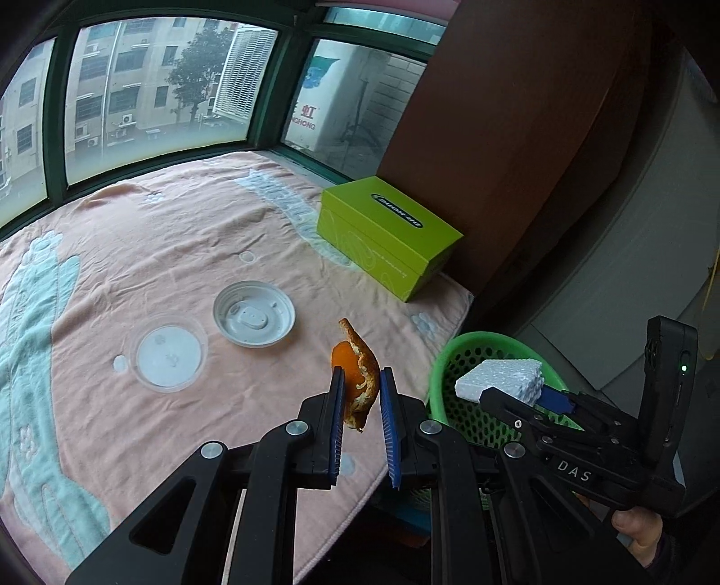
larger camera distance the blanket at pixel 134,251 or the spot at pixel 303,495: the blanket at pixel 134,251
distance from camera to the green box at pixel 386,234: 379mm
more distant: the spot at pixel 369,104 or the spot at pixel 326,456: the spot at pixel 369,104
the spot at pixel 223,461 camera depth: 62mm
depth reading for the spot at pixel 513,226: 411mm
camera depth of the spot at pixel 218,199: 453mm
